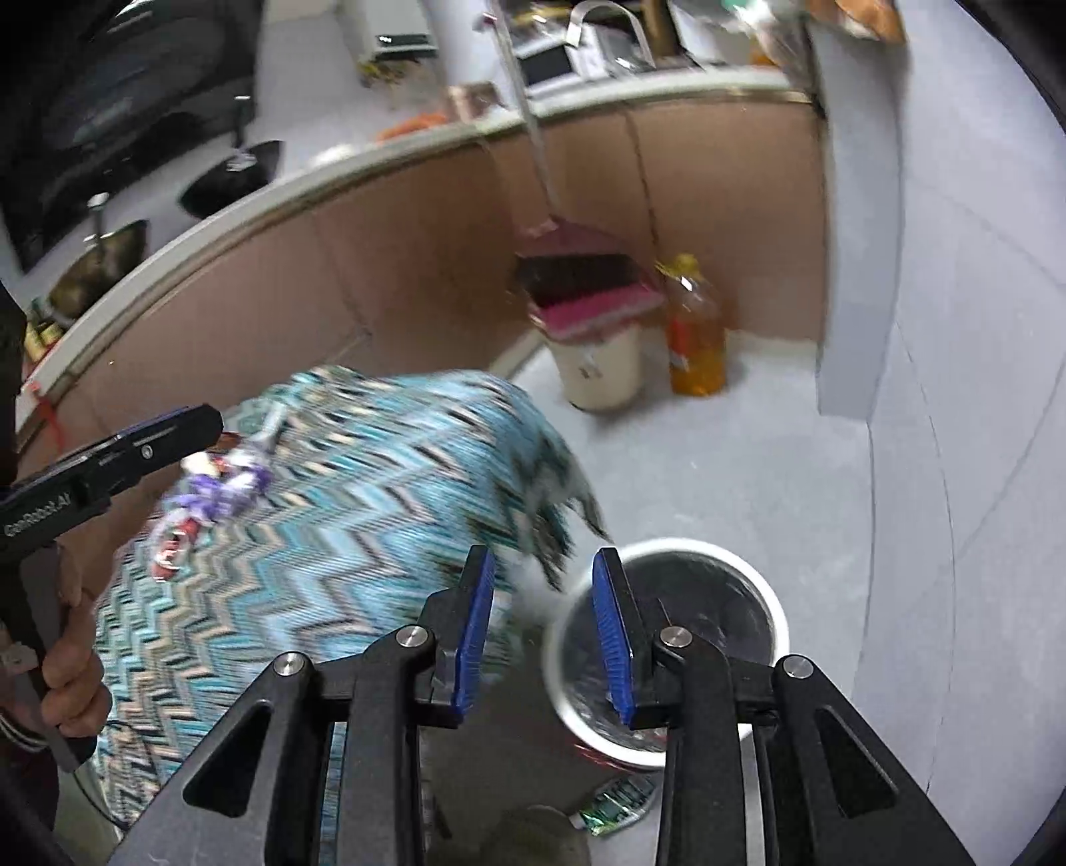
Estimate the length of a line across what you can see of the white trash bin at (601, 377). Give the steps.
True size ≈ 20.2 cm
Edges: (560, 375), (640, 364)
Apparent size = sqrt((640 - 560)^2 + (375 - 364)^2) = 81 px
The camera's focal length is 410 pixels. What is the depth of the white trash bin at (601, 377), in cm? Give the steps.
Distance from the camera = focal length * true size / apparent size = 410 * 20.2 / 81 = 102.2 cm
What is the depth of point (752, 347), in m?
1.021
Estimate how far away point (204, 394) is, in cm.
54.4
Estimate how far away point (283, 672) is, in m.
0.060
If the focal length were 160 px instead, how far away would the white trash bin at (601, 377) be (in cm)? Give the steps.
Distance from the camera = focal length * true size / apparent size = 160 * 20.2 / 81 = 39.9 cm
